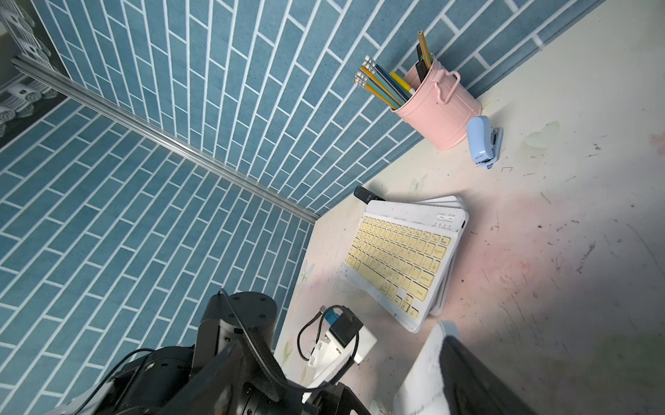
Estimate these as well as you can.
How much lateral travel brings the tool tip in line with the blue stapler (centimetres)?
19.5 centimetres right
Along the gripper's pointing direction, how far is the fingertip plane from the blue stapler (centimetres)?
25.5 centimetres
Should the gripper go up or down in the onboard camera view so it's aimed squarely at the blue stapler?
Up
